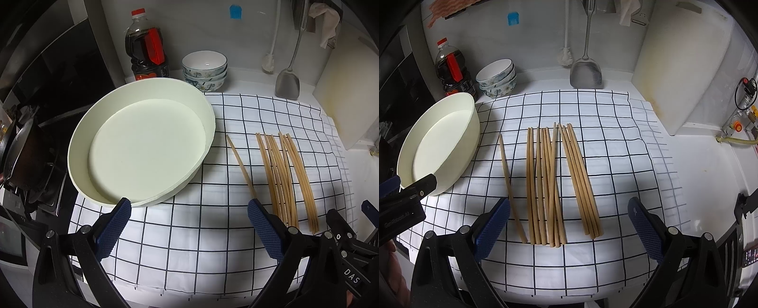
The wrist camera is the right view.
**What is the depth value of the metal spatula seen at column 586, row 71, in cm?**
About 34.4 cm.

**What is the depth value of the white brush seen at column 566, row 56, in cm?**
About 36.3 cm.

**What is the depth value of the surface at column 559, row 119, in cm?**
About 33.3 cm.

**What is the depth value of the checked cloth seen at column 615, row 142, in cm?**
About 30.1 cm.

